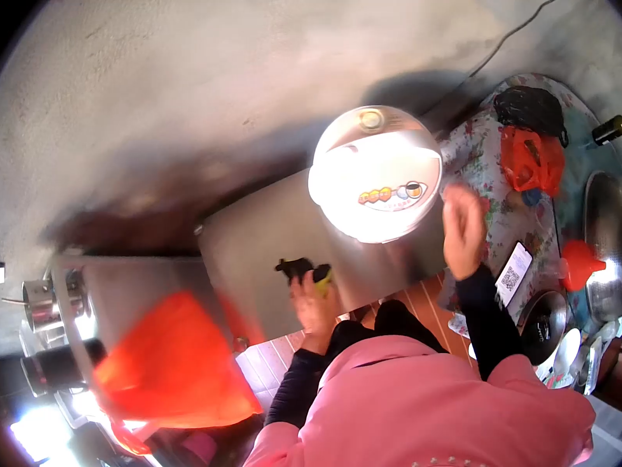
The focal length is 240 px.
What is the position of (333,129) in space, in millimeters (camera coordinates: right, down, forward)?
(30, -151, 322)

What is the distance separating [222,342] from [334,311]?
265 mm

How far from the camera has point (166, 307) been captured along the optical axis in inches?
16.66

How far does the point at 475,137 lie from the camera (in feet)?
1.710

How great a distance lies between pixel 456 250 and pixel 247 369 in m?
1.372

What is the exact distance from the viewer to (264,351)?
126.6cm

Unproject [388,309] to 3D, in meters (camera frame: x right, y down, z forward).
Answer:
(0.306, 0.304, 0.891)

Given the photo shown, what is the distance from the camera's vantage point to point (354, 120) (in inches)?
12.26

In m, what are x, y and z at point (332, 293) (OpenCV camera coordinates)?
(0.042, 0.117, 0.458)

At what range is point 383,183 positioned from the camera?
30.2 cm

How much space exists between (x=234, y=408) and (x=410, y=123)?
0.617 metres

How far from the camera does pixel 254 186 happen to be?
0.531m

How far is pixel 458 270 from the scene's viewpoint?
26.8 cm

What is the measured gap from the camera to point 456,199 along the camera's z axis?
9.46 inches

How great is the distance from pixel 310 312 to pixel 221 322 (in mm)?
231

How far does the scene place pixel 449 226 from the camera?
25.1 cm
